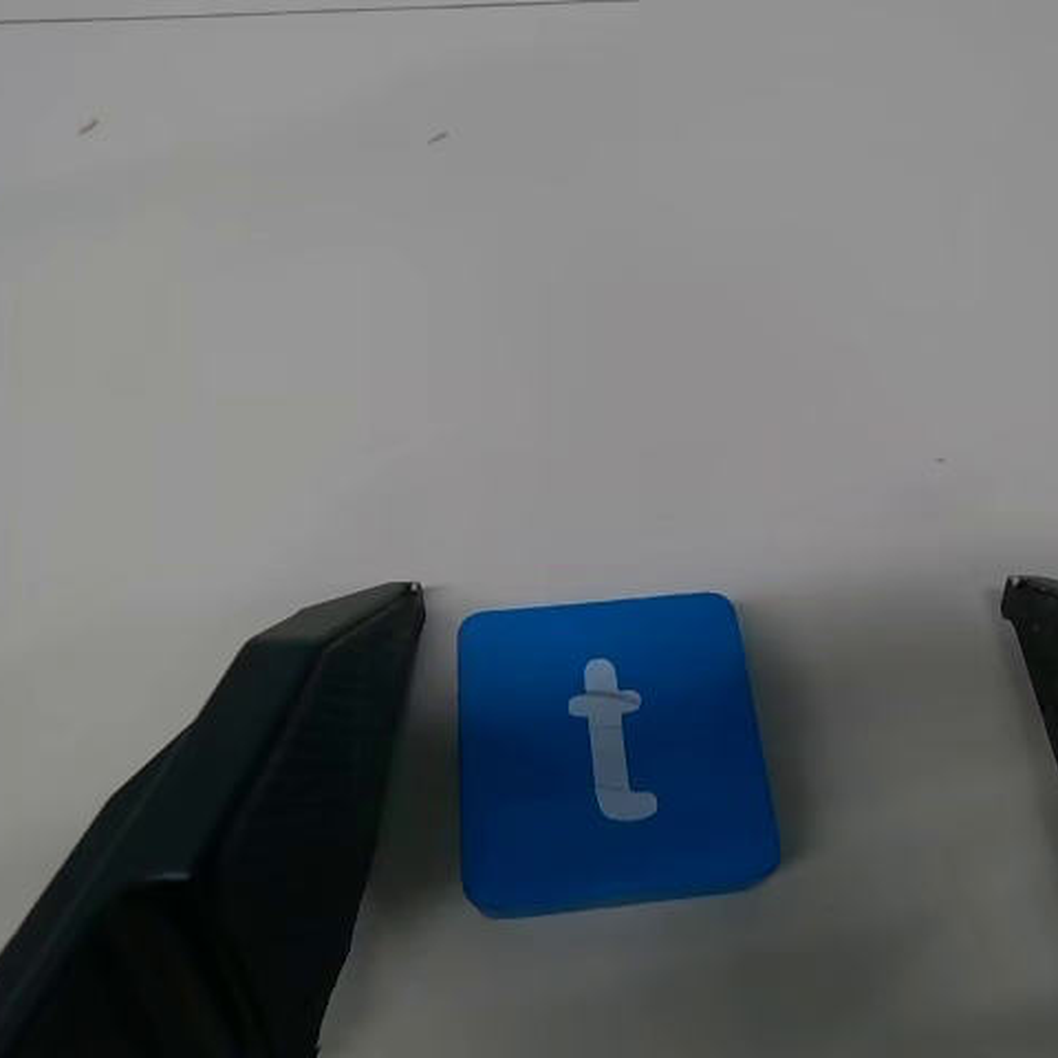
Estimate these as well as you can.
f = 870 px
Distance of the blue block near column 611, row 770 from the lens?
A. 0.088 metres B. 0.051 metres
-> A.
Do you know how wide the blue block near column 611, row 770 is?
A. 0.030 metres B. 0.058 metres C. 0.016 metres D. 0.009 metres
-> A.
